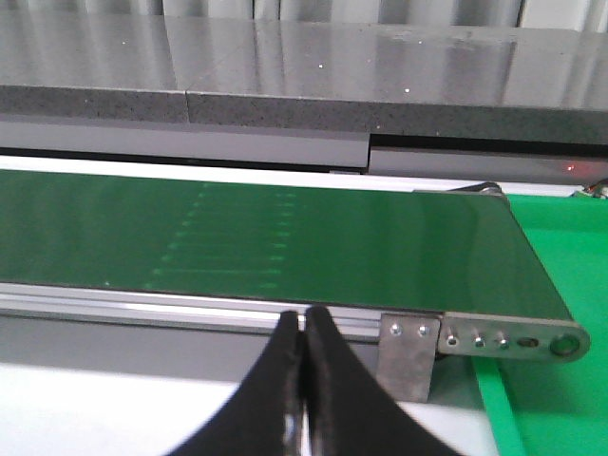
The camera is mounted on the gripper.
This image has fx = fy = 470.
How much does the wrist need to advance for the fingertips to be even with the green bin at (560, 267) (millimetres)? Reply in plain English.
Around 282 millimeters to go.
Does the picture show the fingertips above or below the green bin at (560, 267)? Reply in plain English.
The fingertips appear below the green bin at (560, 267) in the picture.
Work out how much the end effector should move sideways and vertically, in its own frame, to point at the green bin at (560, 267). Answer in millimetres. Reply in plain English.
Move 227 millimeters to the right and 119 millimeters down.
